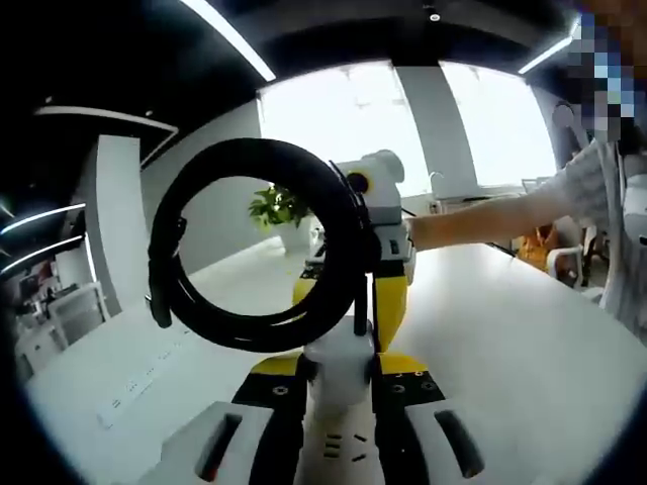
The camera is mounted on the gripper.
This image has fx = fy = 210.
(1) Under 3 feet from the camera, the spot at x=212, y=244? Return a boolean.
Solution: false
(2) Under 1 foot from the camera, the spot at x=406, y=344? Return a boolean.
Solution: true
(3) Under 3.2 feet from the camera, the spot at x=351, y=157? Return a boolean.
Solution: false
(4) Under 2.8 feet from the camera, the spot at x=329, y=148? Return a boolean.
Solution: false
(5) Under 1 foot from the camera, the spot at x=436, y=334? Return a boolean.
Solution: true
